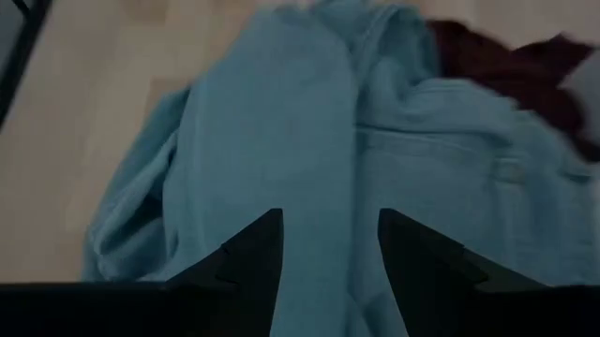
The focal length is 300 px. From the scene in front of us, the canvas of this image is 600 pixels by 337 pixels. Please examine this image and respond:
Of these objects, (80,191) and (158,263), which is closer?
(158,263)

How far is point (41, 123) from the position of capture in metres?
0.258

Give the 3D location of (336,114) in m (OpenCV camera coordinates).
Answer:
(0.017, -0.028, 0.151)

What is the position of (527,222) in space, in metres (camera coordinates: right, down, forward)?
(0.112, 0.026, 0.149)

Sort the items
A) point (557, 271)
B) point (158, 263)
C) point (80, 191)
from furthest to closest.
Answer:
point (80, 191) → point (158, 263) → point (557, 271)

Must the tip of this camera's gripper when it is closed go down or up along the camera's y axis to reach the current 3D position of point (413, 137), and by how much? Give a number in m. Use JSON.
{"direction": "up", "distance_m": 0.035}

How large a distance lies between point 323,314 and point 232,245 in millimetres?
86

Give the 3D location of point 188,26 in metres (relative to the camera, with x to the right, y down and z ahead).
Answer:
(-0.109, -0.139, 0.292)

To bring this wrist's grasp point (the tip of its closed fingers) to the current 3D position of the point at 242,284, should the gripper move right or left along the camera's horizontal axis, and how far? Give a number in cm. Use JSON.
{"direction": "left", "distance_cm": 2.2}

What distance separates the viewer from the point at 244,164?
15.8 centimetres

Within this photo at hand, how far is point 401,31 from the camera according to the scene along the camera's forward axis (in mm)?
174

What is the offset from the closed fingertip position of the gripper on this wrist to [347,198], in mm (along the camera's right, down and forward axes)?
(11, -5, 36)

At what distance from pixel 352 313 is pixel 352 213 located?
0.047 m

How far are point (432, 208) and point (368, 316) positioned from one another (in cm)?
6.2

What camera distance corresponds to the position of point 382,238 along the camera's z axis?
0.102m

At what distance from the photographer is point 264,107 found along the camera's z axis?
16.2cm

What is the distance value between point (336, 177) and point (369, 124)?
0.118 ft

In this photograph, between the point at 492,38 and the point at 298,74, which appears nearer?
the point at 298,74

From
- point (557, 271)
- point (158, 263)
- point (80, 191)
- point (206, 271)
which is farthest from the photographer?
point (80, 191)

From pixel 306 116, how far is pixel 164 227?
112mm

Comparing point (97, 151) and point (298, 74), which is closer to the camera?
point (298, 74)

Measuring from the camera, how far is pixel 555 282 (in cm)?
13.6

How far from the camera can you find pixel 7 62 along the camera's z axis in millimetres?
280

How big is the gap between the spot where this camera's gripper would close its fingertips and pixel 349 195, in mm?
39

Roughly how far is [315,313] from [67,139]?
0.816 feet

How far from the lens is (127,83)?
10.64 inches

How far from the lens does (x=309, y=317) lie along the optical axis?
142 mm
